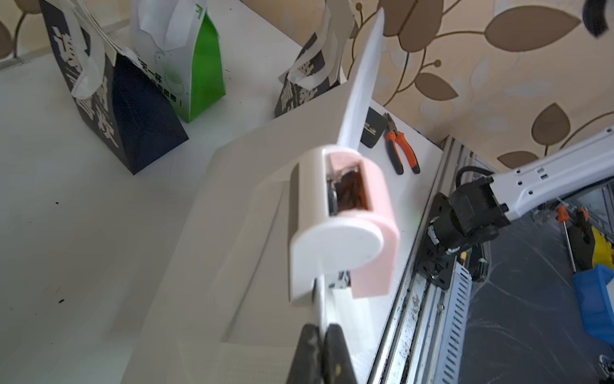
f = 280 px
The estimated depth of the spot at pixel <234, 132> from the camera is 514 mm.
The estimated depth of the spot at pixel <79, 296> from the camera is 338 mm.
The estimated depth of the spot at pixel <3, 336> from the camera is 306 mm.
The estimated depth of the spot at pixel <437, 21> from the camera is 583 mm.
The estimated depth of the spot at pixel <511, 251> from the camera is 568 mm.
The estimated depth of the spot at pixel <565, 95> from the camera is 540 mm.
